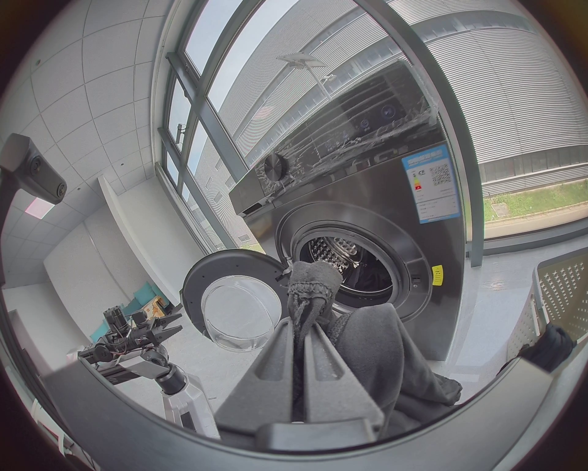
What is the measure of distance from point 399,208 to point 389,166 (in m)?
0.071

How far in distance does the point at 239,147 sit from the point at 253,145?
8.59 inches

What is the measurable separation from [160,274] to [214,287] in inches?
137.52

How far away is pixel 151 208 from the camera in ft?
9.480

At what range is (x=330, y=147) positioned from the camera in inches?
9.27

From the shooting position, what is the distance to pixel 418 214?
8.46 inches

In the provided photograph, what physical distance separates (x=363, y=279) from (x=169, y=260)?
391.0 cm

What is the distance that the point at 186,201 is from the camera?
322.8 cm

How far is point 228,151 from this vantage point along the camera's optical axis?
1300 millimetres

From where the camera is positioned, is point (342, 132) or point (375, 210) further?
point (375, 210)

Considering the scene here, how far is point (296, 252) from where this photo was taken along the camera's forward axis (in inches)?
19.12

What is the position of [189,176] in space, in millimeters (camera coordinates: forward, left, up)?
(2294, 1772, 987)

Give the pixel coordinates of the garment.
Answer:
[374, 343]

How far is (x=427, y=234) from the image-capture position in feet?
0.719

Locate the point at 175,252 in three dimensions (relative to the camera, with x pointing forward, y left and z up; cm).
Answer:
(311.5, 271.1, -38.5)

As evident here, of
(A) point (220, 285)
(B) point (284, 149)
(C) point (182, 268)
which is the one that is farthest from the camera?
(C) point (182, 268)

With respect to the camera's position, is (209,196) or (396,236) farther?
(209,196)

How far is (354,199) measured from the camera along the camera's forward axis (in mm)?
272
